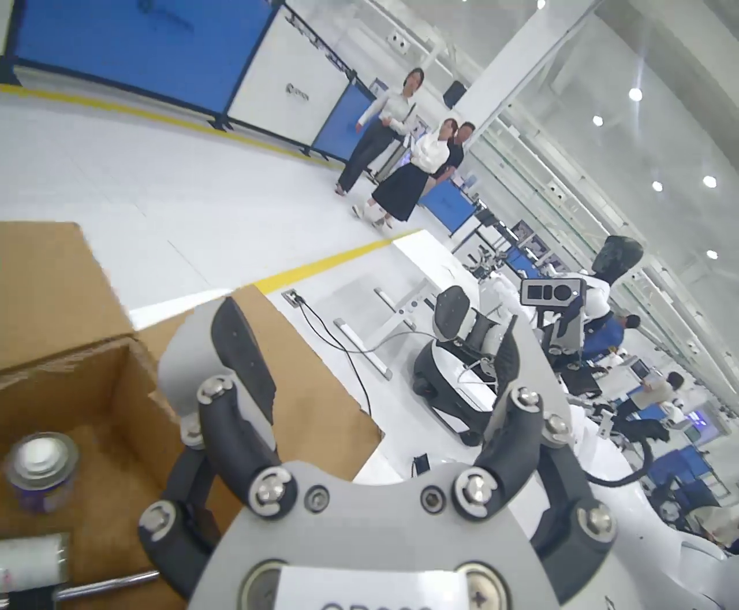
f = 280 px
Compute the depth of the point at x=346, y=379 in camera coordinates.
Around 148cm.
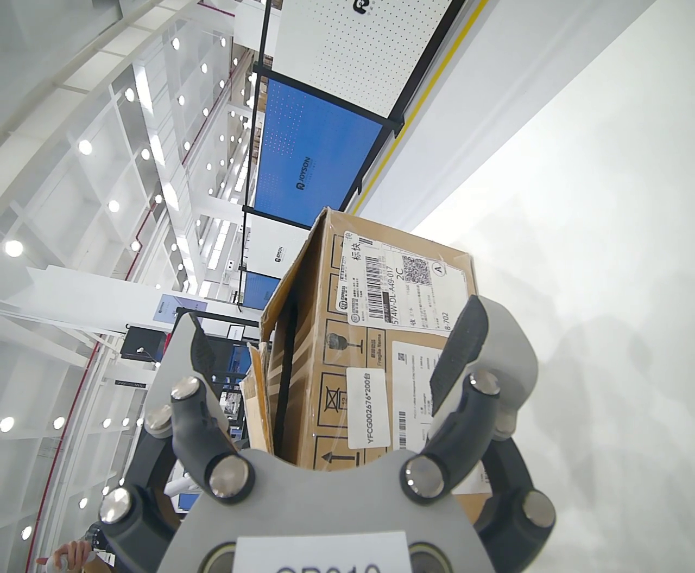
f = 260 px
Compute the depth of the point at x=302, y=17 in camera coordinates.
Around 151cm.
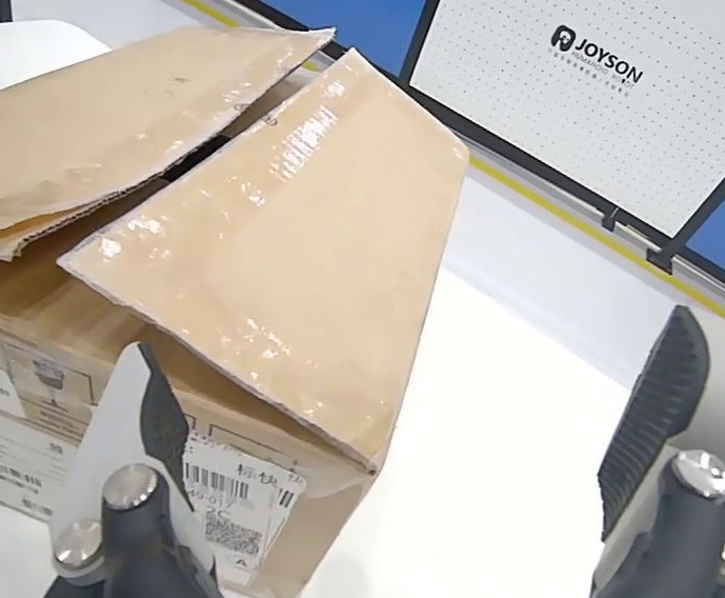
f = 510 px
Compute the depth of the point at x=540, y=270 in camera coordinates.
Around 178cm.
